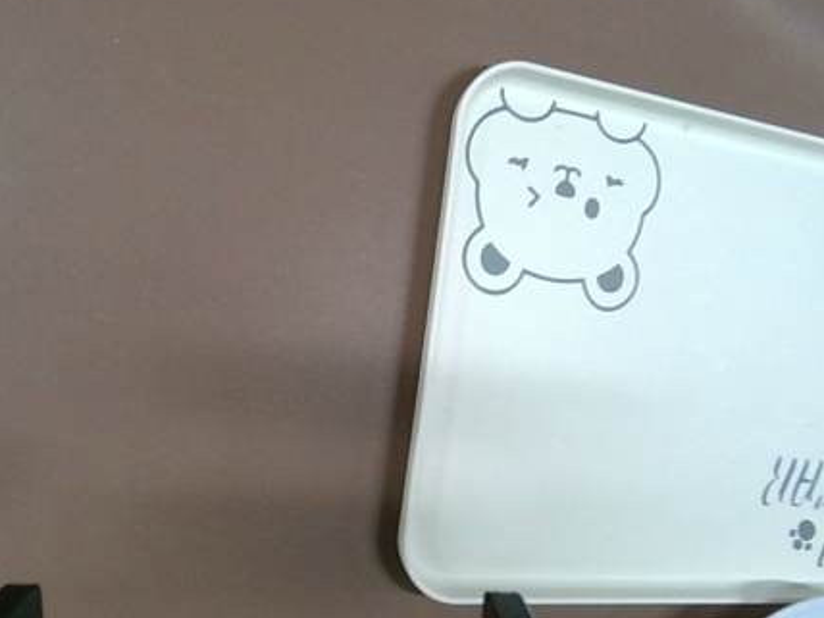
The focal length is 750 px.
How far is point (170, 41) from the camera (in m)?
0.322
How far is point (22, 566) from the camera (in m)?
0.321
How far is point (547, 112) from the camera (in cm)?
37.3
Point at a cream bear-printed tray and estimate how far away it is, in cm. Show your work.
Position in the image: (690, 380)
Edge pixels: (659, 97), (659, 603)
Span in the image = 603 - 97 = 506 px
Actual span: about 27.4 cm
Distance = focal length * actual span / span in the image = 750 * 27.4 / 506 = 40.6 cm
